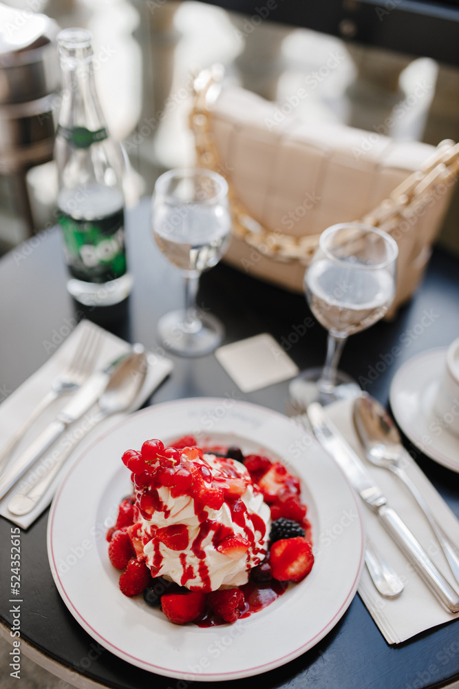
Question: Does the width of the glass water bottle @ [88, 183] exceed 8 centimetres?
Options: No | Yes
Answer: No

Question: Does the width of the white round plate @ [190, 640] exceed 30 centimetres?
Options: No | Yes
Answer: No

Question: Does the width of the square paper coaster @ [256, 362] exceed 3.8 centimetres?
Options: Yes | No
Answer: Yes

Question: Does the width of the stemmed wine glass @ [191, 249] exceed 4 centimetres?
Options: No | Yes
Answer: Yes

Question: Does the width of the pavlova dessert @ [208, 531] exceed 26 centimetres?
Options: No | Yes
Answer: No

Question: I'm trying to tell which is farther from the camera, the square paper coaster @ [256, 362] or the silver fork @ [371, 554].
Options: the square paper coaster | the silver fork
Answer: the square paper coaster

